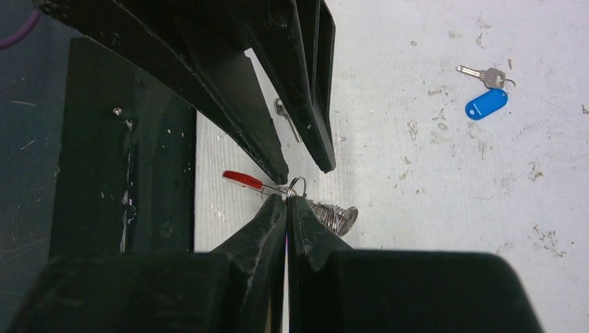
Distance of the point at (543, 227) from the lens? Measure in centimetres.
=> 29.9 cm
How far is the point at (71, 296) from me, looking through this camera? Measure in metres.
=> 0.031 m
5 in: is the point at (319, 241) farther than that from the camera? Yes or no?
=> no
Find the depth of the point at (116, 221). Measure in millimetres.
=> 290 mm
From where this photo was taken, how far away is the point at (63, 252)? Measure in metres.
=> 0.282 m
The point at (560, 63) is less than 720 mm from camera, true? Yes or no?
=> yes
